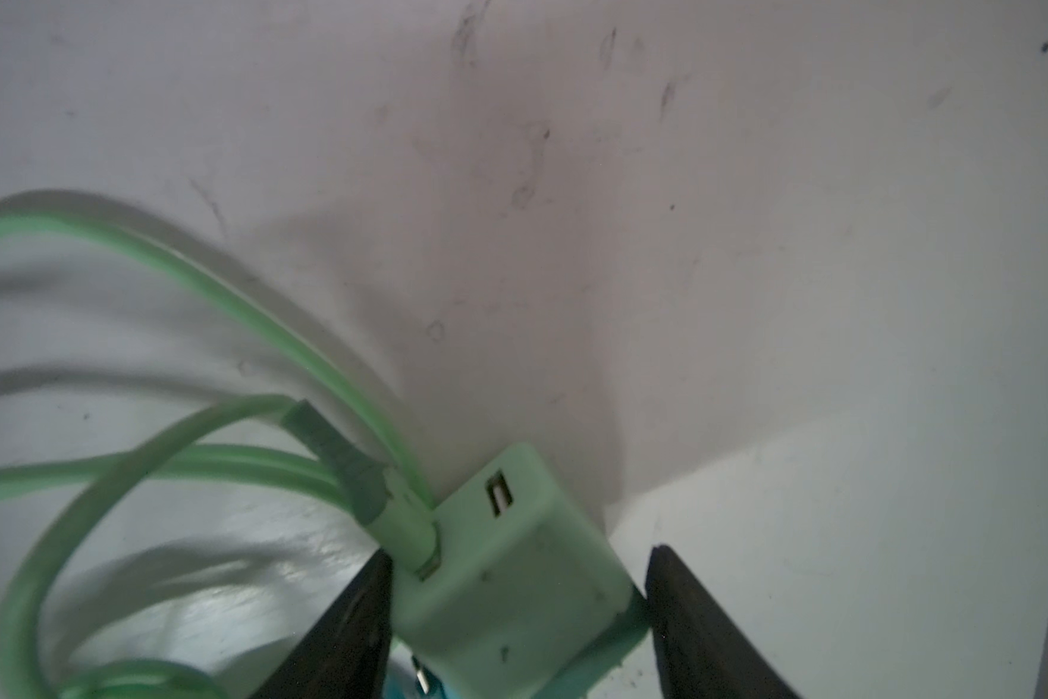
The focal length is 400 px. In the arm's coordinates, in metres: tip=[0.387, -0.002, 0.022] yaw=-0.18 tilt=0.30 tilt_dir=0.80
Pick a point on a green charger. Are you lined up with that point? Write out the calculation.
Green charger: pixel (524, 602)
Spot straight below the gripper: (520, 565)
Error right in the image ≈ -0.002 m
Error up in the image ≈ 0.006 m (measured parallel to the ground, though from here the point appears below the landing spot)
Image right, in the arm's axes = (cos(yaw), sin(yaw)) = (cos(-0.18), sin(-0.18)) = (0.984, -0.179)
Image up, in the arm's axes = (-sin(yaw), cos(yaw)) = (0.179, 0.984)
Move = error right × image right + error up × image up = -0.002 × (0.984, -0.179) + 0.006 × (0.179, 0.984) = (-0.001, 0.006) m
Target = tip + move = (0.387, -0.002) + (-0.001, 0.006) = (0.386, 0.004) m
Length of the move = √((-0.001)² + 0.006²) = 0.006 m
Lined up (within 0.02 m)? 0.006 < 0.02, so yes
